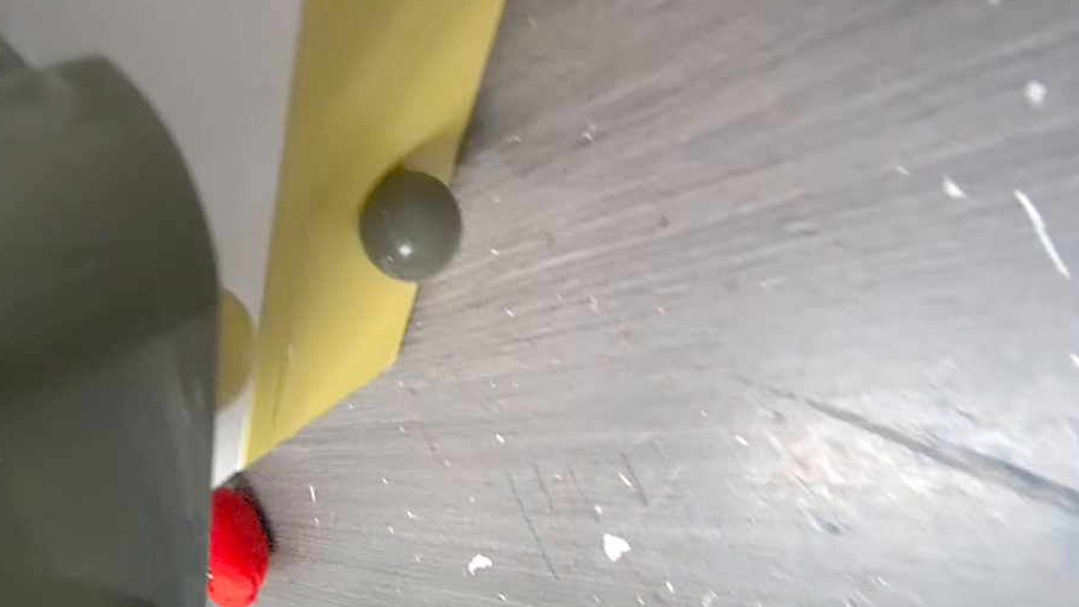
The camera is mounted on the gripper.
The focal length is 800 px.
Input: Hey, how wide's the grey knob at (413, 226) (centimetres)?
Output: It's about 2.7 cm across.
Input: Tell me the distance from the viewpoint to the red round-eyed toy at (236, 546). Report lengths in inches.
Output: 17.2 in or so.
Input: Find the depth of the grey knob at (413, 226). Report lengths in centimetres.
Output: Somewhere near 21.2 cm.
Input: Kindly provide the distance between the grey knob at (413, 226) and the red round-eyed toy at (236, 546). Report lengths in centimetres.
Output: I'd say 29.3 cm.
